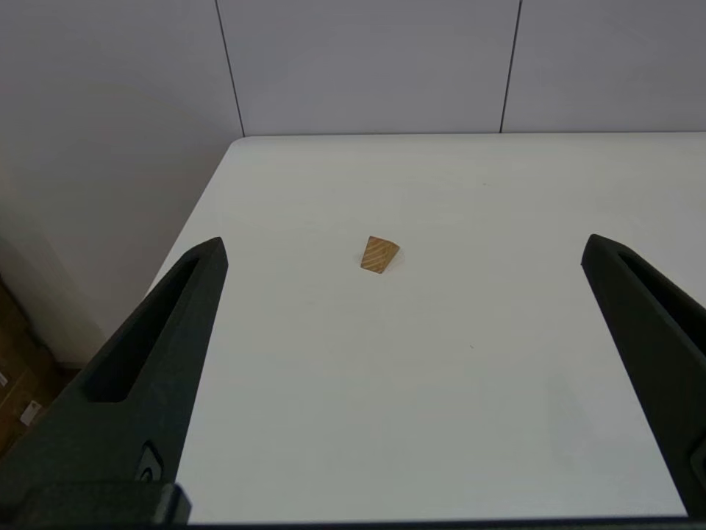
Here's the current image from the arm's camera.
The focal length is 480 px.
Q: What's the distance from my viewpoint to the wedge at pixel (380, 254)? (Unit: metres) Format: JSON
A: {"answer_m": 0.490}
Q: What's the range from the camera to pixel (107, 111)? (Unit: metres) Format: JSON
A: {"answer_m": 0.742}
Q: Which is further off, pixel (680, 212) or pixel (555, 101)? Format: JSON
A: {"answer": "pixel (555, 101)"}
